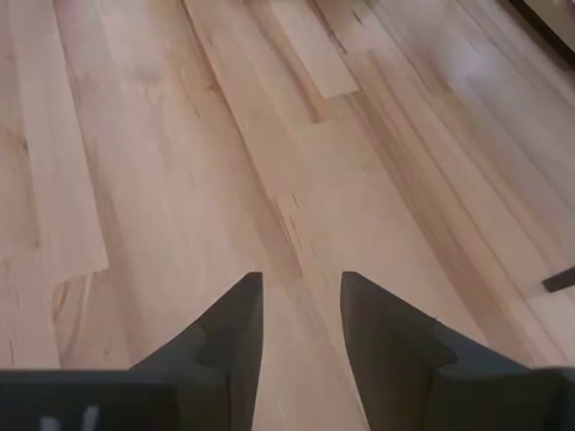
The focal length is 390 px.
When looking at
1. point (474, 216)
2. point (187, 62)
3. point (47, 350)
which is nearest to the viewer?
point (47, 350)

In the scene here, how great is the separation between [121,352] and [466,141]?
0.36m

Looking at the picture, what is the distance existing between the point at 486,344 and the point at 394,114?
0.736 feet

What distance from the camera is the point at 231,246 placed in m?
0.31

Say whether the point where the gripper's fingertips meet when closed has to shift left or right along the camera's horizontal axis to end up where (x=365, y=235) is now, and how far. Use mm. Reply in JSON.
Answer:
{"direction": "right", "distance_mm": 60}

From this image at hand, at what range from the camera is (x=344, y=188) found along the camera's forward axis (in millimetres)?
350

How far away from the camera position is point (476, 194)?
361 mm

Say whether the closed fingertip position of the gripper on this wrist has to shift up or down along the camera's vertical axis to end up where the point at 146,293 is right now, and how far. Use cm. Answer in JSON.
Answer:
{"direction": "down", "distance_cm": 4.0}

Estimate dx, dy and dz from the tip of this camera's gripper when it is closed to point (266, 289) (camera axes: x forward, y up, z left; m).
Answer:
(0.192, -0.038, 0.022)

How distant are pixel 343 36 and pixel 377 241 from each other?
247 mm

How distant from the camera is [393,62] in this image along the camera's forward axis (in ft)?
1.40

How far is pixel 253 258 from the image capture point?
1.022 feet

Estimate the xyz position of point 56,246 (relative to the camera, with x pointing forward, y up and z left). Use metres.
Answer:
(0.299, -0.024, 0.183)

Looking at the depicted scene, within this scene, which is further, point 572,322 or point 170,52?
point 170,52

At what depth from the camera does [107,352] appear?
269 millimetres

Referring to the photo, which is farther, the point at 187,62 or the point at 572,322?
the point at 187,62

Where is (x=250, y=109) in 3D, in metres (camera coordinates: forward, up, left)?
(0.378, 0.103, 0.036)

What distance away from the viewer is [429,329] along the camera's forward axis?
0.238 feet

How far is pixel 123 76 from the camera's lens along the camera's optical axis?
0.38 meters

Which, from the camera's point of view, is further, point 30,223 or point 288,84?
point 288,84

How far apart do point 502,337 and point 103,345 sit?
11.74 inches

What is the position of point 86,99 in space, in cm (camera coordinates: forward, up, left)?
(36.4, 11.1, 19.3)

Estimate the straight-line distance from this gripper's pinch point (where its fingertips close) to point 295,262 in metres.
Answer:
0.20

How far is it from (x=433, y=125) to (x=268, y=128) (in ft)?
0.54

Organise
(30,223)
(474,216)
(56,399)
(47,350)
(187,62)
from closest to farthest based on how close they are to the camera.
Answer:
(56,399), (47,350), (30,223), (474,216), (187,62)

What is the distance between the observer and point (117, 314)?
0.28 meters

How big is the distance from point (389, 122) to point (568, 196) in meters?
0.18
